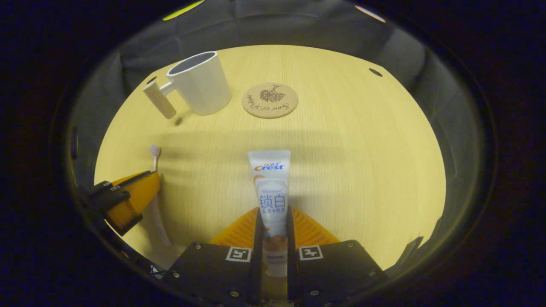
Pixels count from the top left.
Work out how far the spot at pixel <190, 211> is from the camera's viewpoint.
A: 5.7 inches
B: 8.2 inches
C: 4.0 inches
A: 5.7 inches
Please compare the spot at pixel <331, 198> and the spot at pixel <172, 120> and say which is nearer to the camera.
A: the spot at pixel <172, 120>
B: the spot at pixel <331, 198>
B: the spot at pixel <331, 198>
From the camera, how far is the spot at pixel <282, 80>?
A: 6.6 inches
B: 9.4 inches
B: 9.4 inches
